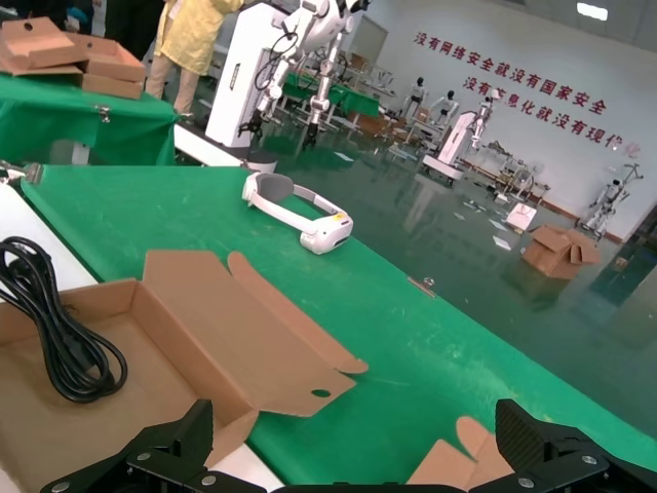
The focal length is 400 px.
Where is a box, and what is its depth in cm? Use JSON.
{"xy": [557, 252], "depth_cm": 322.1}
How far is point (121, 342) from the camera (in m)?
0.479
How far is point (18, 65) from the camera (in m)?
1.151
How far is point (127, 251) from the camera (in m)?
0.610
